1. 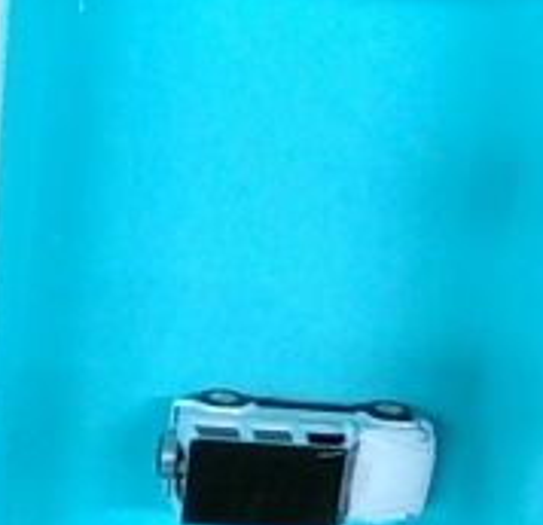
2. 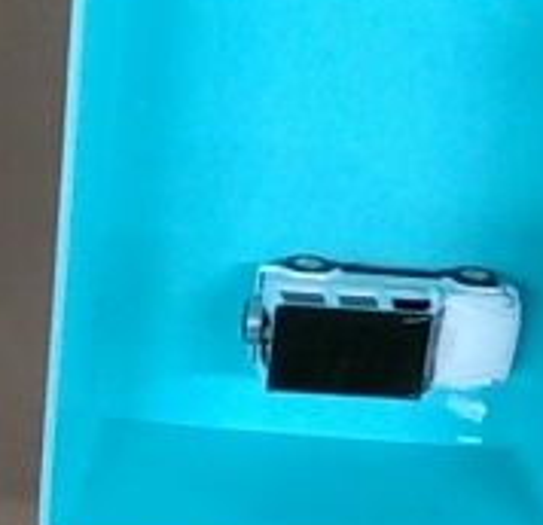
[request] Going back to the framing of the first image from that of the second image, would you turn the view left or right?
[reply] right
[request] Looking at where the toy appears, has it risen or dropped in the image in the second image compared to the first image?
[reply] risen
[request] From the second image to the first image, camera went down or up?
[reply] up
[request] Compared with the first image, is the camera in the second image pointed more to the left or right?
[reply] left
